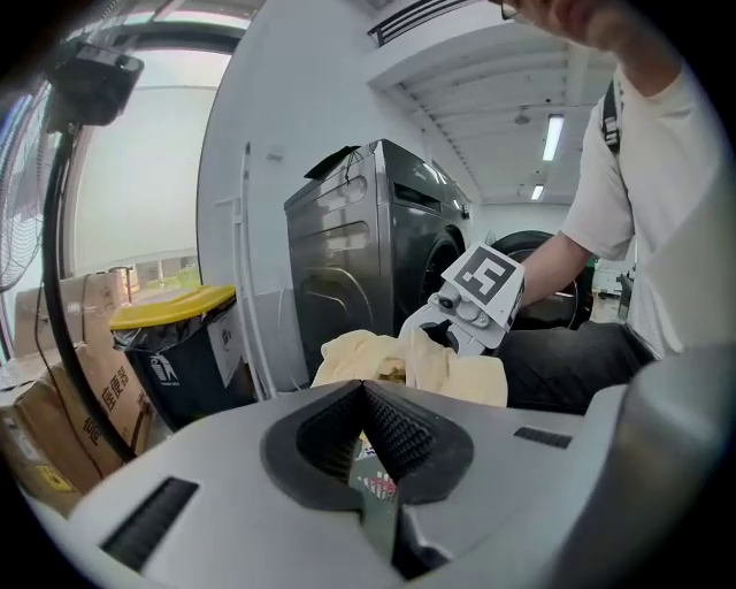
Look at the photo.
What's the extra depth of the machine at (369, 253) beyond the cloth at (403, 361), in centimeters?
Answer: Approximately 18.3 cm.
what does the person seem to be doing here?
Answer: handling laundry with hand-held grippers
Please determine whether point (468, 280) is closer to the camera than point (436, 330).
Answer: yes
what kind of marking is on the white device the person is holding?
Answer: it has a black and white square marker, like a blocky qr-style tag.
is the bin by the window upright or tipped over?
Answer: upright
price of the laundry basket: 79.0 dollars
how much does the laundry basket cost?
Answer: 79.0 dollars
